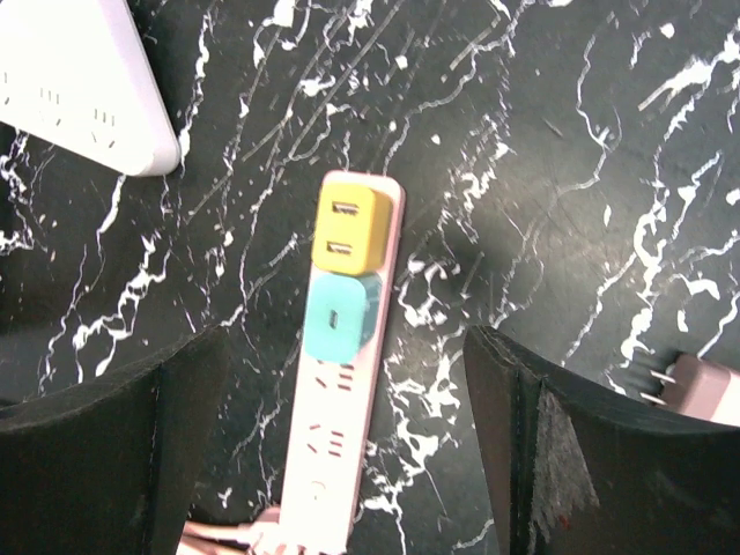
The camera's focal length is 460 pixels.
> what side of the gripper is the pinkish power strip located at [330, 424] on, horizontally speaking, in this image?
left
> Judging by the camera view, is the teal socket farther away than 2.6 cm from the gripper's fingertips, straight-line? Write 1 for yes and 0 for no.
1
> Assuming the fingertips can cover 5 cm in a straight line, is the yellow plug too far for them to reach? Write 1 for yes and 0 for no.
1
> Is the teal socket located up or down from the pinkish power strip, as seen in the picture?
up
